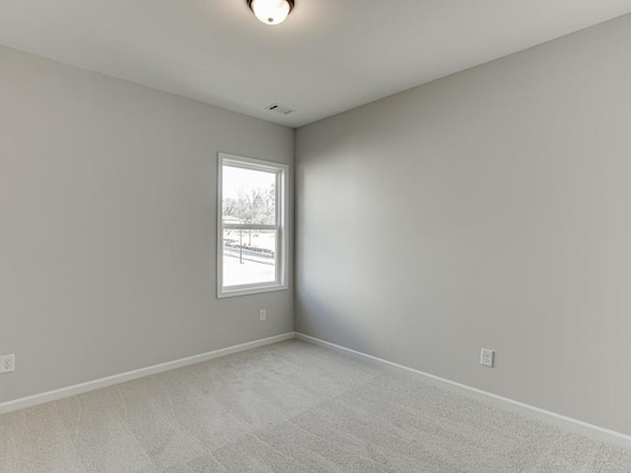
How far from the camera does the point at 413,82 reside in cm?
310

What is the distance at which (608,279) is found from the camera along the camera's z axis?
88.5 inches

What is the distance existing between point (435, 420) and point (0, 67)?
3.90 meters

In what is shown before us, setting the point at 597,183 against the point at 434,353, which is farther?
the point at 434,353

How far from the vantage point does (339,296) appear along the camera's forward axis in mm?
3849

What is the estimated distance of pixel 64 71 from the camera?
2.72 meters

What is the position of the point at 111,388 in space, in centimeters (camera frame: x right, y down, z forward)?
(-168, 125, 290)

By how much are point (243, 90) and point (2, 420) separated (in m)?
3.09

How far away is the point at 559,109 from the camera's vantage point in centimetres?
242

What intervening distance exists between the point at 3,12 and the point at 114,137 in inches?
40.4

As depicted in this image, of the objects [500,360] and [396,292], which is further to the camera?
[396,292]

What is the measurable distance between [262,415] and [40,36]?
2.99 metres

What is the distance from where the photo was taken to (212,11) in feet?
6.91

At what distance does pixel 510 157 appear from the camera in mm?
2634

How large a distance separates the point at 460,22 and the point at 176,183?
8.56 ft

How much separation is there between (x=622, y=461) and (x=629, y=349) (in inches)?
24.4

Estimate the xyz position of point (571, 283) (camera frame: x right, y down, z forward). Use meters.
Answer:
(1.67, 0.30, 2.38)

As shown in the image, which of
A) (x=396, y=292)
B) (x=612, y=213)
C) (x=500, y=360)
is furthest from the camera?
(x=396, y=292)

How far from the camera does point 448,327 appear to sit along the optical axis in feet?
9.78

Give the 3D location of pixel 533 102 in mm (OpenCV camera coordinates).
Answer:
(1513, -931, 2521)

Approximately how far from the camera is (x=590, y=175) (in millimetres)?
2306

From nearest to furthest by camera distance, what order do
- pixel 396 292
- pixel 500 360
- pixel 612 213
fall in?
pixel 612 213
pixel 500 360
pixel 396 292

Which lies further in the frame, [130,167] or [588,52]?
[130,167]
